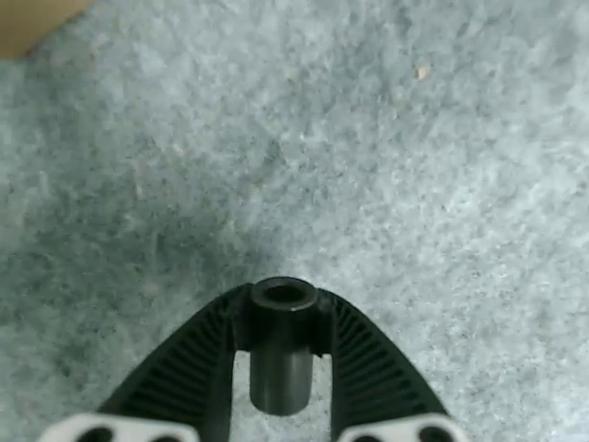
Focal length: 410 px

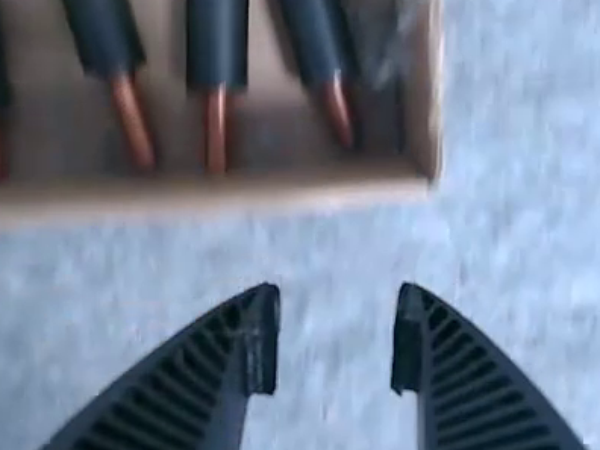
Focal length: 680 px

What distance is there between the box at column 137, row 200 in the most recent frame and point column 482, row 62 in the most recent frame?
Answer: I get 111 mm.
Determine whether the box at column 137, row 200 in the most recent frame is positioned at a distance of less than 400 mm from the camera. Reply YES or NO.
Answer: YES
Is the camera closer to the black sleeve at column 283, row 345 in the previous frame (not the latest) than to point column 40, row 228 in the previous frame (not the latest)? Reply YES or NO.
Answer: YES
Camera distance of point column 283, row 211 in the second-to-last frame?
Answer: Roughly 153 mm.
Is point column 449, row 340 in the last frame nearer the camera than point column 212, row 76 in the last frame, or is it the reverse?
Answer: Point column 449, row 340 in the last frame is closer.
